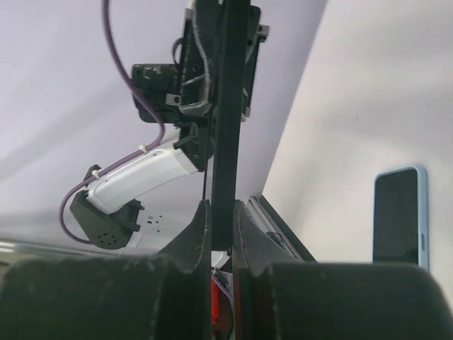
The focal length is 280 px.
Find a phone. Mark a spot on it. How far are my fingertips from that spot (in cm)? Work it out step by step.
Where the fingertips would meet: pixel (224, 206), depth ≈ 14.9 cm
Phone: pixel (400, 230), depth ≈ 35.2 cm
Ahead = object depth − fingertip depth = 35.2 − 14.9 = 20.3 cm
Right of the fingertips ≈ 22.4 cm
Down from the fingertips ≈ 5.5 cm
Total distance = √(ahead² + right² + down²) = √(20.3² + 22.4² + 5.5²) = 30.7 cm
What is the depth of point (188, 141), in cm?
36.4
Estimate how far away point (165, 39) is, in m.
0.725
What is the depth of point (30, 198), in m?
0.785
